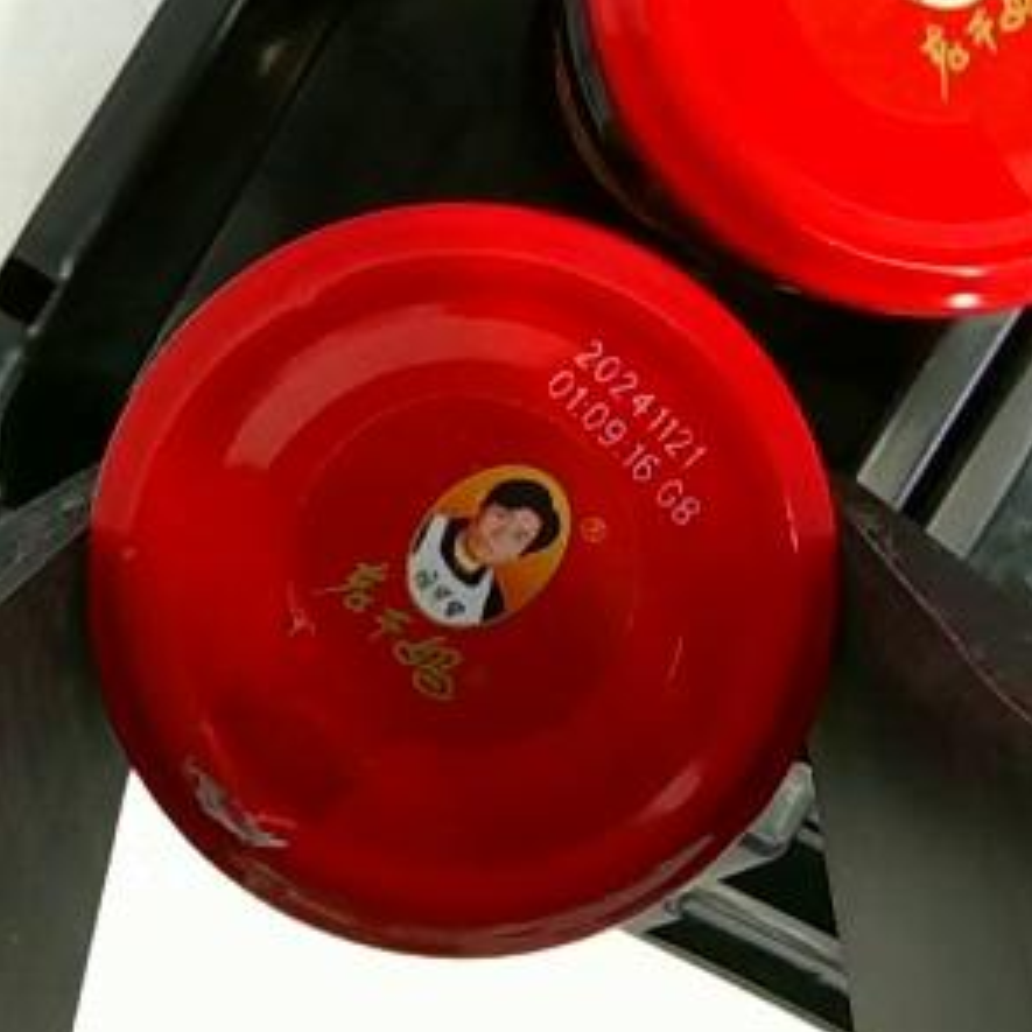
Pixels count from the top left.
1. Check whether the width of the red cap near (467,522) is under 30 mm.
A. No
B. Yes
A. No
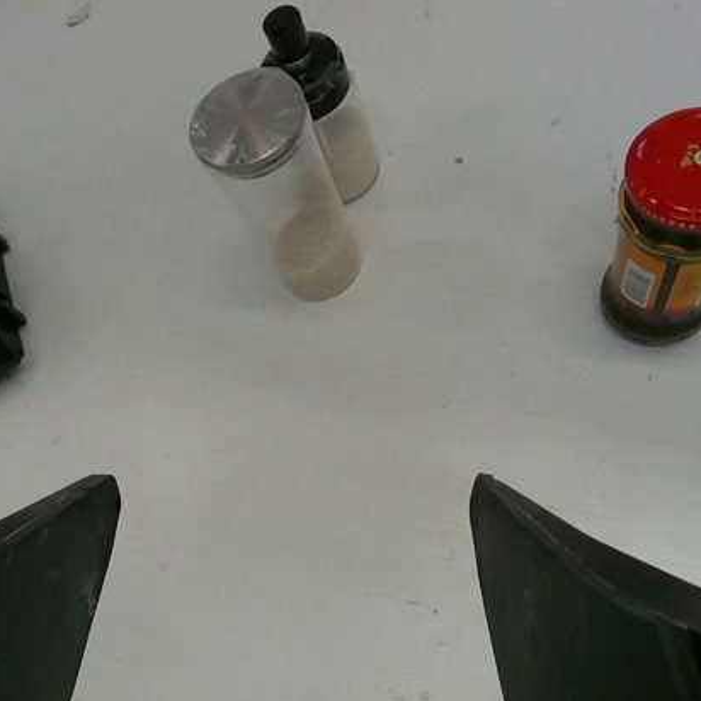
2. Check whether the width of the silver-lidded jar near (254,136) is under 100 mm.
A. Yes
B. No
A. Yes
